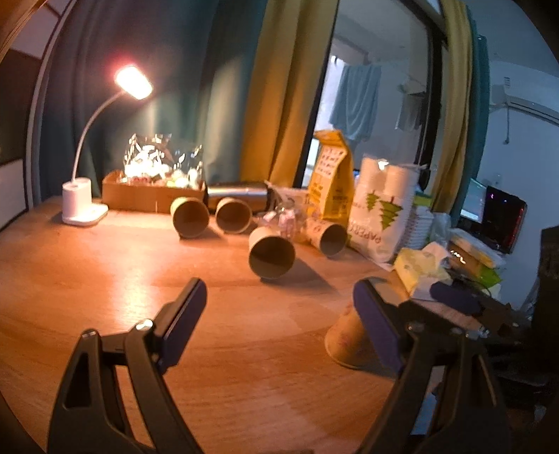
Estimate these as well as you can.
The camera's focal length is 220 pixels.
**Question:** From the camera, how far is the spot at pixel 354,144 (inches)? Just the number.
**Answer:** 61.7

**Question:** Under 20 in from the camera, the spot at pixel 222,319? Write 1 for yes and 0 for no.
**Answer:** 1

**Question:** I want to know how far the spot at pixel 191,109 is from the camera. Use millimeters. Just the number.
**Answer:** 495

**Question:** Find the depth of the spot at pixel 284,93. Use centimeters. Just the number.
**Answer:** 47.8

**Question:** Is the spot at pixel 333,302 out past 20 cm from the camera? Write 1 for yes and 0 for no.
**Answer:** 1

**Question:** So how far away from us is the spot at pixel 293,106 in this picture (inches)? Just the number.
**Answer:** 20.0

